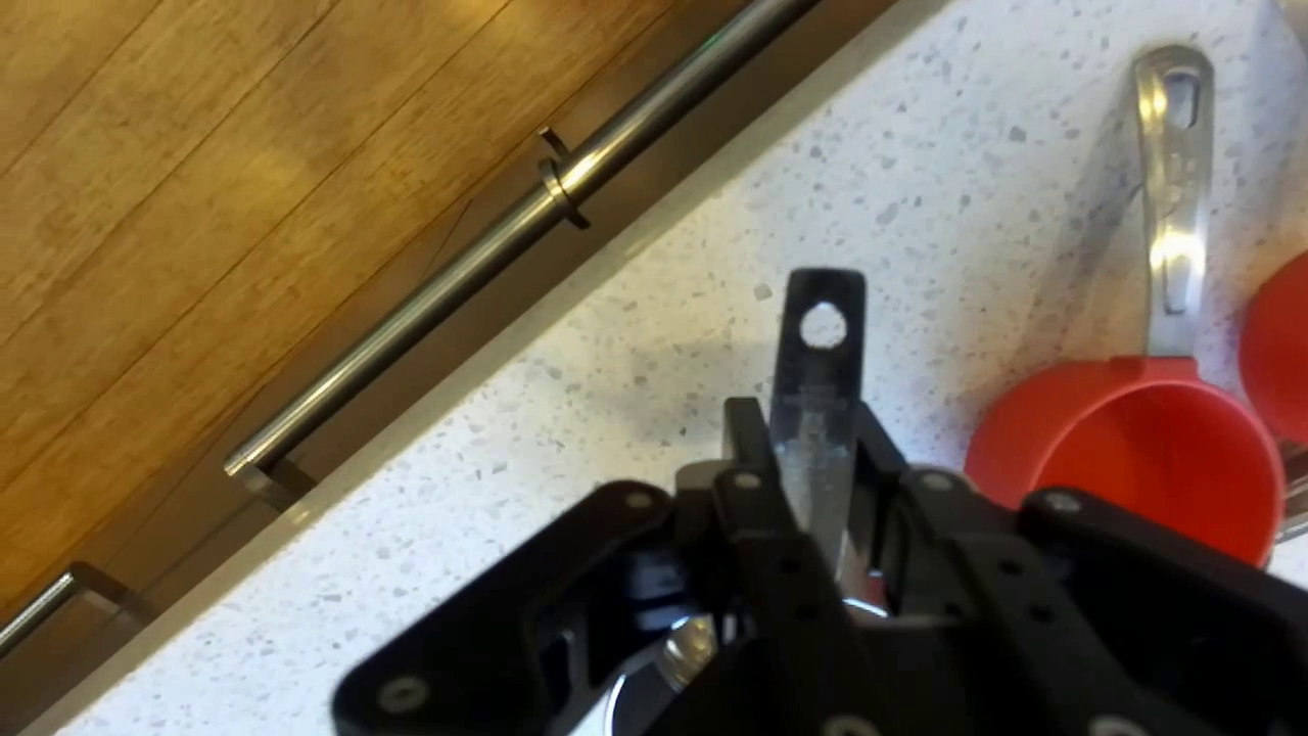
What's the real length of the handle @ 1173,70, longest dimension?
Options: 2.2 inches | 3.0 inches | 1.5 inches
-> 3.0 inches
Along the viewing direction, how far away is the handle @ 1173,70?
Options: 5.1 inches | 7.3 inches | 3.5 inches | 10.6 inches
-> 7.3 inches
